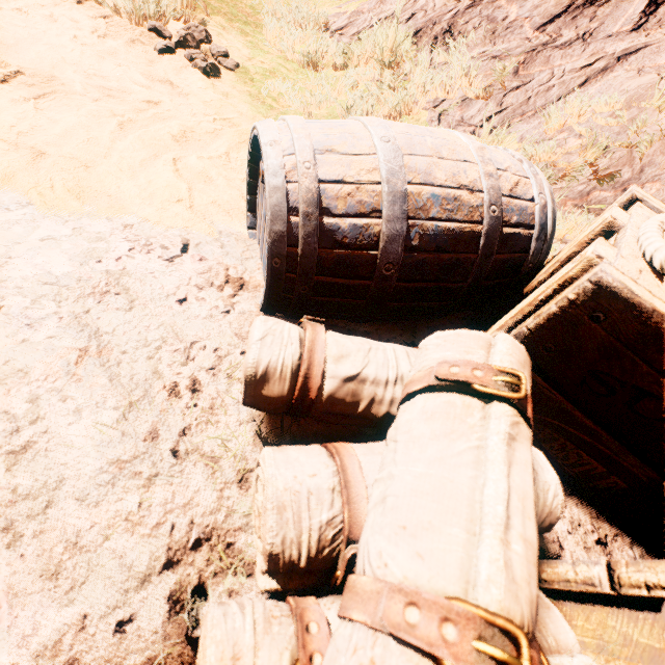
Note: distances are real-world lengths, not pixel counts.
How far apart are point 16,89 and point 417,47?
291 centimetres

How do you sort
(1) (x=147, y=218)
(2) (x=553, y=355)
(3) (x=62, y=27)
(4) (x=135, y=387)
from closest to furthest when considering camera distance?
(2) (x=553, y=355) < (4) (x=135, y=387) < (1) (x=147, y=218) < (3) (x=62, y=27)

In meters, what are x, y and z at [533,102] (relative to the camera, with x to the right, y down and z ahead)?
(1.39, -1.60, 2.31)

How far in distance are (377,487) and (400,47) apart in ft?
12.1

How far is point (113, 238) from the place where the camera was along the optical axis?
1192 mm

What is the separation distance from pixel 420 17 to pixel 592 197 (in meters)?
2.43

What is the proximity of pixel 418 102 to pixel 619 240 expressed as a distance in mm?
2165

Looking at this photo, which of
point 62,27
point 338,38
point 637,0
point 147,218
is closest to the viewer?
point 147,218

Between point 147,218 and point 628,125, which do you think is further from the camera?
point 628,125

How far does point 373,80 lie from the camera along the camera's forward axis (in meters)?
2.90

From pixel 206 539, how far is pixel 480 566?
0.56 meters

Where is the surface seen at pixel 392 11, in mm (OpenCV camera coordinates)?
(587, -3150, 3268)

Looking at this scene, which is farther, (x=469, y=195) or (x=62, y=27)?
(x=62, y=27)

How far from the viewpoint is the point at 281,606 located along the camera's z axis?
571mm

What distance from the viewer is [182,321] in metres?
1.04

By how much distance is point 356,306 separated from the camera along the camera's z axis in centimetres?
109

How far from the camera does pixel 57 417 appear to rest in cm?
79

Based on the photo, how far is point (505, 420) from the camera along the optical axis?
20.9 inches

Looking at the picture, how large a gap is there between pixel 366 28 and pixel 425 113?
1.34 metres

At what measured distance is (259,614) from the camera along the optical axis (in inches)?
21.1

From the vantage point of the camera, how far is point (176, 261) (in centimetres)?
118

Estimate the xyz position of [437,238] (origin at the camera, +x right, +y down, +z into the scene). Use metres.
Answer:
(0.31, -0.28, 0.98)

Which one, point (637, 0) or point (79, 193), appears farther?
point (637, 0)
